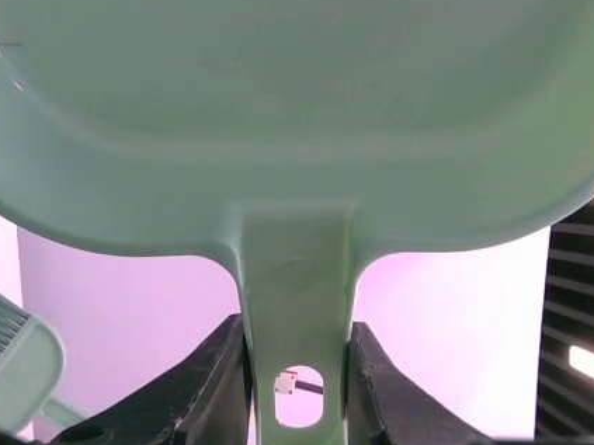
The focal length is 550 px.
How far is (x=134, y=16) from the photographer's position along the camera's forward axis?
11.7 centimetres

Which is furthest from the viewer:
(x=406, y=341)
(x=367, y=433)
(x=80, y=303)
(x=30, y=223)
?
(x=406, y=341)

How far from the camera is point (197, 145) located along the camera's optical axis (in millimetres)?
129

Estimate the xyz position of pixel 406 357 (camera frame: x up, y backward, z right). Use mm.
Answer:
(-246, -987, 200)

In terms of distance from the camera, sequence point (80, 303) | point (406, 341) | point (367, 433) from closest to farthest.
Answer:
point (367, 433)
point (80, 303)
point (406, 341)

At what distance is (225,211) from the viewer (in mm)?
118

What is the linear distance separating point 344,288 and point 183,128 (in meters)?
0.051

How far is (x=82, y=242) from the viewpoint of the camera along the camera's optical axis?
0.114 metres

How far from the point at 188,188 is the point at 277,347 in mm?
41

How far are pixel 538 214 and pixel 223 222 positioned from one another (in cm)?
6.4

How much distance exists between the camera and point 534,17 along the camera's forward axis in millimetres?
115

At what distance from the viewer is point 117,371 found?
3.027ft

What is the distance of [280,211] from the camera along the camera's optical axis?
11.7cm

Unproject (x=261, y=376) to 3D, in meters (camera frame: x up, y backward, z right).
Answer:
(-0.037, -0.131, -0.008)

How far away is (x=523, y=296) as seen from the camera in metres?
0.997

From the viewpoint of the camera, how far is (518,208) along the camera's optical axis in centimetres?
11.0

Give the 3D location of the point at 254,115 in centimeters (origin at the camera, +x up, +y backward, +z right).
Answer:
(2.4, -12.7, -0.9)

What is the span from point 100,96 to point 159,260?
824 millimetres

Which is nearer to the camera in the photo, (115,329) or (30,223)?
(30,223)

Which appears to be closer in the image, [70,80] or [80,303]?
[70,80]

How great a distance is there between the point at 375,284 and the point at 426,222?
2.863 ft

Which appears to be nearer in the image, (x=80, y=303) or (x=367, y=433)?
(x=367, y=433)

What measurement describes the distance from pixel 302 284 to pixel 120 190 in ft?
0.147
